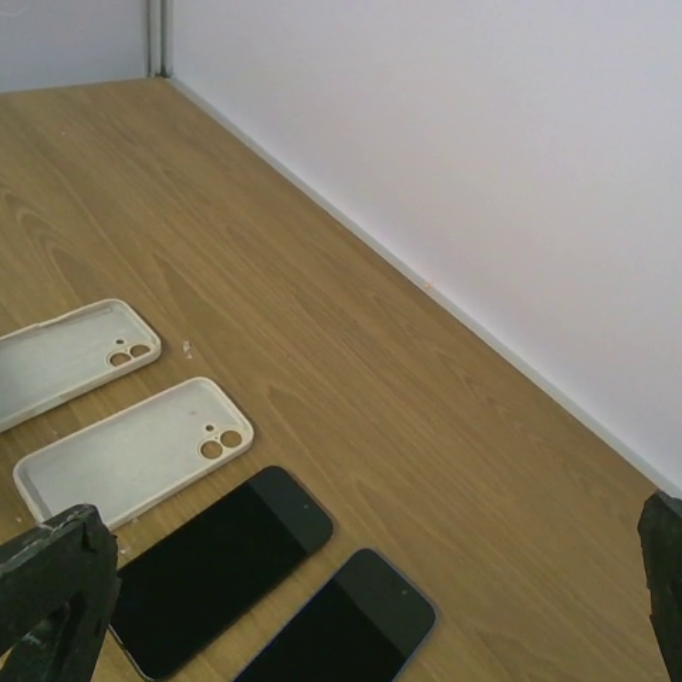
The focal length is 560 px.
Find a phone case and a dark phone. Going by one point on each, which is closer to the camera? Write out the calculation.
Phone case: at (9, 380), depth: about 41.0 cm
Dark phone: at (205, 574), depth: about 35.0 cm
Compare the depths: 35.0 < 41.0
Closer to the camera: dark phone
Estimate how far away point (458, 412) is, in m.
0.509
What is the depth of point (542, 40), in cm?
46.0
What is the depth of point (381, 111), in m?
0.604
